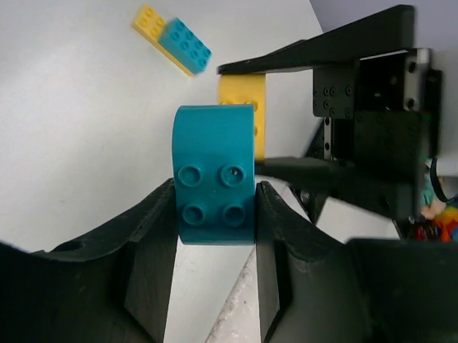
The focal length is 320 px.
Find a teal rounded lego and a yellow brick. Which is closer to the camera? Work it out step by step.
Teal rounded lego: at (212, 136), depth ~ 12.3 cm
Yellow brick: at (238, 89), depth ~ 21.3 cm
Compare the depths: 12.3 < 21.3
Closer: teal rounded lego
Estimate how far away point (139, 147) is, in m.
0.36
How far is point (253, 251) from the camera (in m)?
0.49
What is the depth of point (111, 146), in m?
0.34
